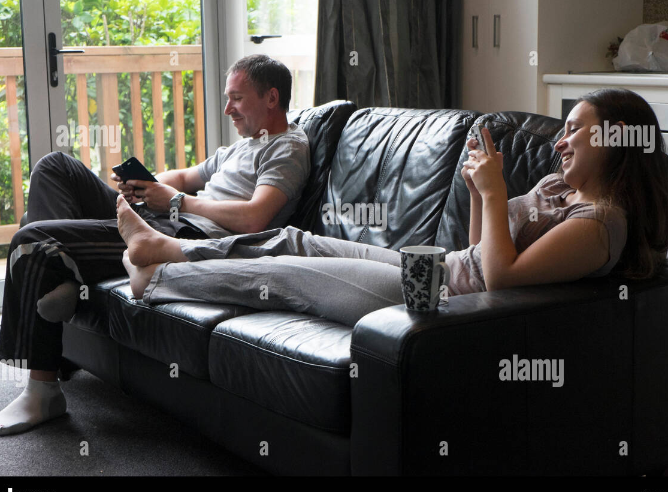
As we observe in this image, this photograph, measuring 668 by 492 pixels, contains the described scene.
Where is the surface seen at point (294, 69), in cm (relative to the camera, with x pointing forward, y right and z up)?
(408, -20, 87)

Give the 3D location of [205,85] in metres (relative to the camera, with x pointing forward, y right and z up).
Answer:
(4.06, -0.63, 0.79)

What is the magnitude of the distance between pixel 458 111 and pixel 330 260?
2.35 ft

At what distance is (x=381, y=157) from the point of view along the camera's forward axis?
2483 mm

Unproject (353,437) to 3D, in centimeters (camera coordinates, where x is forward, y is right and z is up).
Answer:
(156, 4, -36)

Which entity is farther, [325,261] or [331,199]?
[331,199]

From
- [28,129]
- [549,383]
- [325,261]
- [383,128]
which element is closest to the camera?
[549,383]

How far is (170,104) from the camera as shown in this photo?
3.99 metres

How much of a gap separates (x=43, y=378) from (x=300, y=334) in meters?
0.94

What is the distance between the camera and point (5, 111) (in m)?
3.54

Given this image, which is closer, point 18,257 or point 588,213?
point 588,213

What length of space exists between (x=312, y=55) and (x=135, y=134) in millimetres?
931

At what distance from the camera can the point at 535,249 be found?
5.26 ft

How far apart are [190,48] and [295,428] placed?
2689mm

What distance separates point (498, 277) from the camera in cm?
161

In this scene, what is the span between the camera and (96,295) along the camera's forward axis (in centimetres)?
238

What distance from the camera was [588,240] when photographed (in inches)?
62.2

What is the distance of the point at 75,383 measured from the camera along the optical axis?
2.72 m

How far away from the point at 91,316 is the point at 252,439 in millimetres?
763

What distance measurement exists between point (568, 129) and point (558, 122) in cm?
36

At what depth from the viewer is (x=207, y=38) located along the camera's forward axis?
4005mm

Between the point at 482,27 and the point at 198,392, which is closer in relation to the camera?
the point at 198,392

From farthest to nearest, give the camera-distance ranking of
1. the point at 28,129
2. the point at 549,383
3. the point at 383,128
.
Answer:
1. the point at 28,129
2. the point at 383,128
3. the point at 549,383
